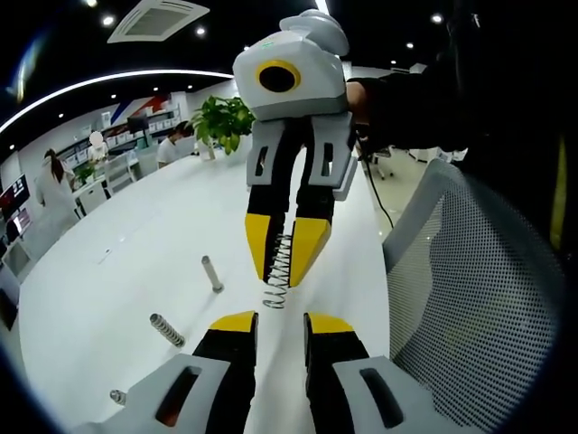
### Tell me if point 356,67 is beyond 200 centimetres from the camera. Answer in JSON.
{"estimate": true}

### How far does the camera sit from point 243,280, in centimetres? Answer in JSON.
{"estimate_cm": 25.7}

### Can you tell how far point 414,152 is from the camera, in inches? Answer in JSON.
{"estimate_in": 138.0}

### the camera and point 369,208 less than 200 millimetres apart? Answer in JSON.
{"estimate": false}

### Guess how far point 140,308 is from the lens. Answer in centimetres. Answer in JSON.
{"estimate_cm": 20.6}

